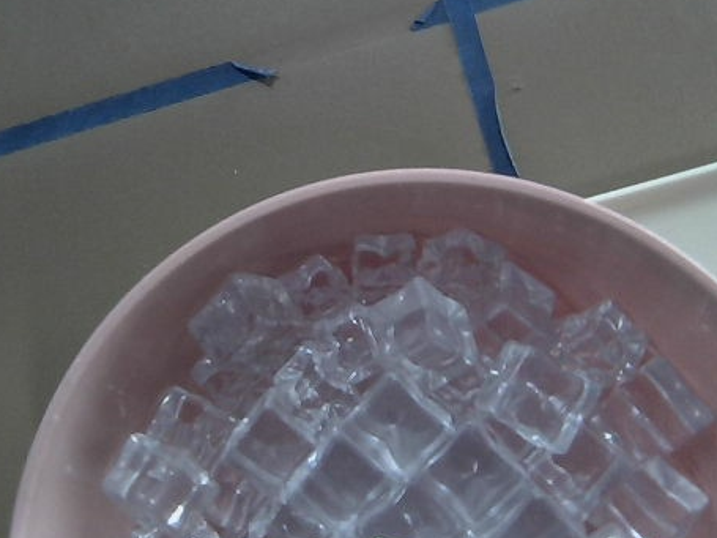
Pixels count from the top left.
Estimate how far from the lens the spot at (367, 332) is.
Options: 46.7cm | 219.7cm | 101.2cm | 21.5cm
21.5cm
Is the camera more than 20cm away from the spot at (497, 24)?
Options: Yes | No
Yes
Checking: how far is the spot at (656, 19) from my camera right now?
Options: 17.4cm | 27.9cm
27.9cm
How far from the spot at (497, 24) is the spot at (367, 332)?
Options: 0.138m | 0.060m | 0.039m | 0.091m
0.138m
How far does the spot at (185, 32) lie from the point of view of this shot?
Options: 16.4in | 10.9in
10.9in
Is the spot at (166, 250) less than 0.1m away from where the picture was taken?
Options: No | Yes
No
